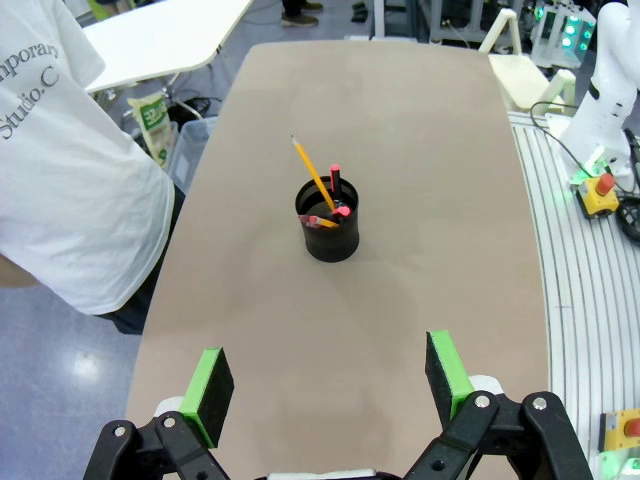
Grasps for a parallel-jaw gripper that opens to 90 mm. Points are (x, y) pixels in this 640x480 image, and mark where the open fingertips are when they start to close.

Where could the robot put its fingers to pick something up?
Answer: [[292, 221], [333, 186]]

